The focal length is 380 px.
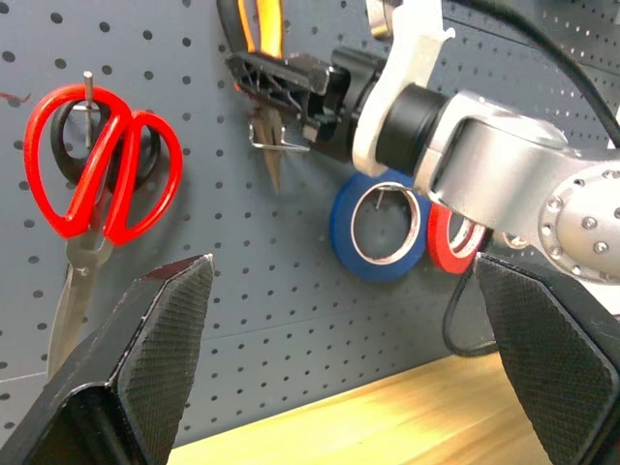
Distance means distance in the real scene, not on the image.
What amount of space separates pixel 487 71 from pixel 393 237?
209mm

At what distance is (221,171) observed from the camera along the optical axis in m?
0.293

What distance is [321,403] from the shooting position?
15.56 inches

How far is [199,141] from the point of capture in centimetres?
27.9

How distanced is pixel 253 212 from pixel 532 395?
262 mm

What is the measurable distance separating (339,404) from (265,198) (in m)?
0.232

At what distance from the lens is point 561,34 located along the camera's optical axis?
1.505 feet

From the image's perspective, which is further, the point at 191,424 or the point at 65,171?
the point at 191,424

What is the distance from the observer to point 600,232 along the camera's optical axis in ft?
0.525

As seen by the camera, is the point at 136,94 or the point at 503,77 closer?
the point at 136,94

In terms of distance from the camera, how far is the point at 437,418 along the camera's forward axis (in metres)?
0.388

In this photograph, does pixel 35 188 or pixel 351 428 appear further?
pixel 351 428

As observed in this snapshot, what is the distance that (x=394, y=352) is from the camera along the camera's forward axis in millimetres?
468

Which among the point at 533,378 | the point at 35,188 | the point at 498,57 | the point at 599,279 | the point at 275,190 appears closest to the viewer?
the point at 533,378

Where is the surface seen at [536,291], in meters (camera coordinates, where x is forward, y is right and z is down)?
(0.079, 0.047, 0.012)

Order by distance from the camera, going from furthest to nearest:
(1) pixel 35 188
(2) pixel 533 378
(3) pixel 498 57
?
1. (3) pixel 498 57
2. (1) pixel 35 188
3. (2) pixel 533 378

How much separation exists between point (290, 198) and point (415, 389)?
26.2 cm

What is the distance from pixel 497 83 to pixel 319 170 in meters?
0.246

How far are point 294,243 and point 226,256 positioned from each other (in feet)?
0.212

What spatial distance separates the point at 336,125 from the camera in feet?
0.706

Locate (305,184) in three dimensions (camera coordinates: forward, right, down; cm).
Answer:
(33.3, -0.3, -4.2)

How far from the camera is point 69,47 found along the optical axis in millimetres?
230

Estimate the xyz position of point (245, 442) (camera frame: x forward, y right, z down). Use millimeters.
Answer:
(344, -58, 191)
